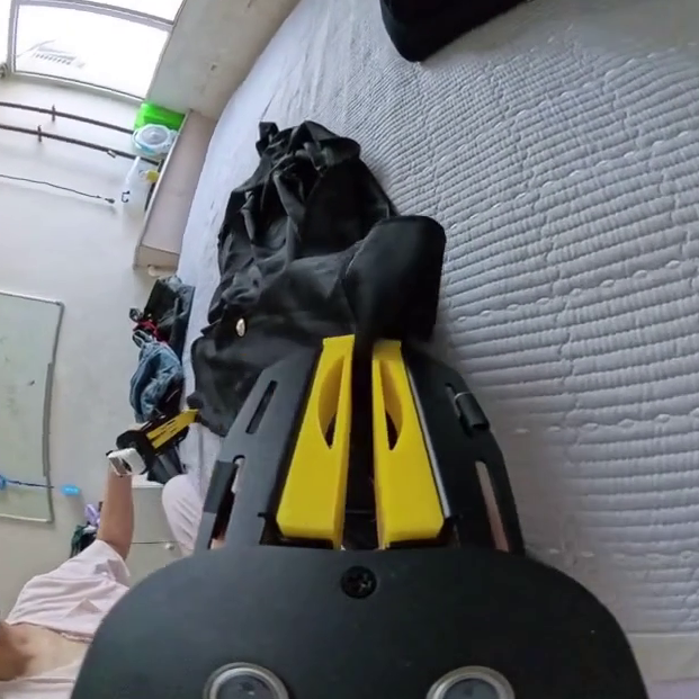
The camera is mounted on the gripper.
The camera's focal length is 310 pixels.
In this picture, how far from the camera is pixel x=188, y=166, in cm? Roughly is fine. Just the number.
169

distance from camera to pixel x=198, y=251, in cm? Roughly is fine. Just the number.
109

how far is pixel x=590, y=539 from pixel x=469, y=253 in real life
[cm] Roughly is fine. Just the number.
18

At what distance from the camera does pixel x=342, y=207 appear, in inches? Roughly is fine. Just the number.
11

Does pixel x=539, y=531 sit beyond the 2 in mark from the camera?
Yes

